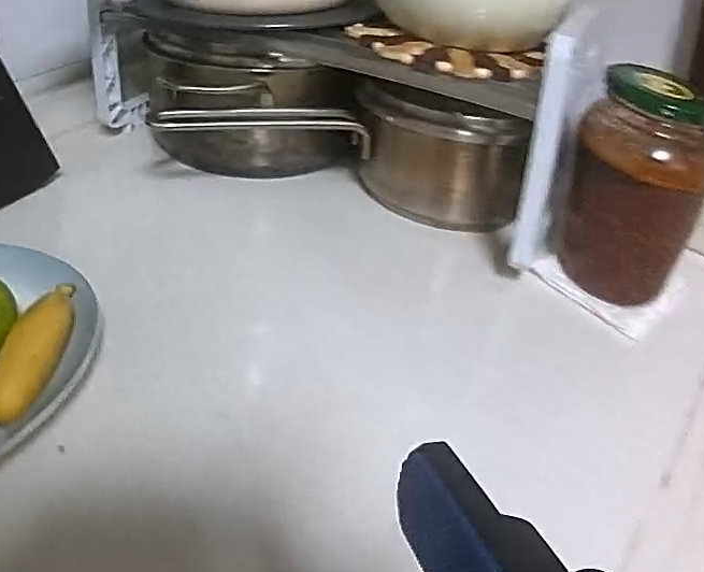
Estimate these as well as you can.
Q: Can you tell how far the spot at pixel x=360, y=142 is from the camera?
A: Estimated at 0.506 meters.
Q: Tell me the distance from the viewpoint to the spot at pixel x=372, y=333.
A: That's 0.393 meters.
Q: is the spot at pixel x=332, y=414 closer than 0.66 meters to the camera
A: yep
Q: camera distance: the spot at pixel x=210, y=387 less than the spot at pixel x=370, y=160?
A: yep
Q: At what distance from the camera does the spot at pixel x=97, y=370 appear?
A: The depth is 0.340 meters.
